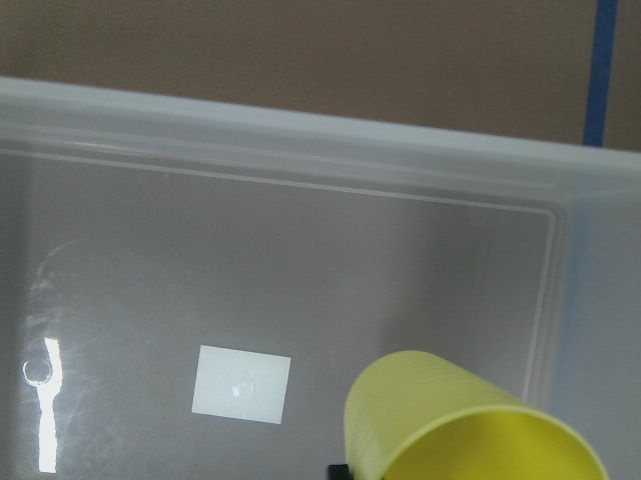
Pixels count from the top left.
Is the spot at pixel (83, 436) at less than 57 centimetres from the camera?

Yes

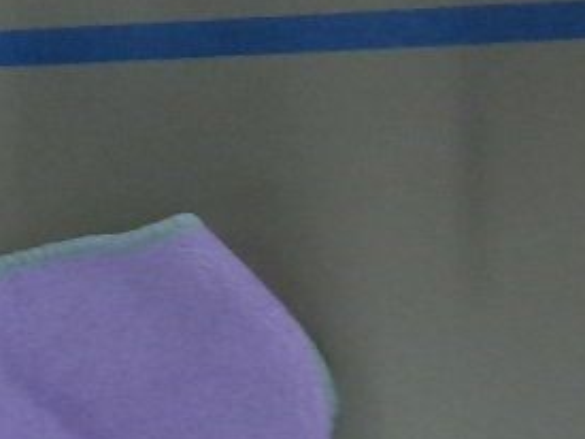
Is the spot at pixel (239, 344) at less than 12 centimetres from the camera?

No

